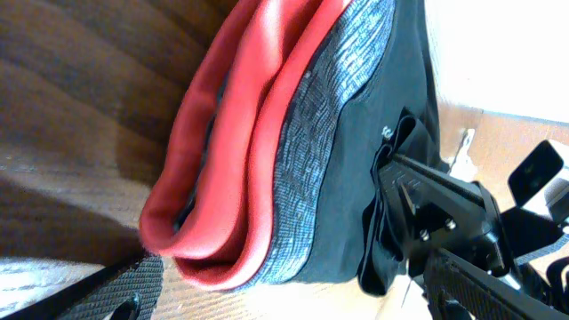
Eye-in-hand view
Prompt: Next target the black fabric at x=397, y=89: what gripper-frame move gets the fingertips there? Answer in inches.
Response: 3.4 in to the right / 0.9 in up / 6.2 in forward

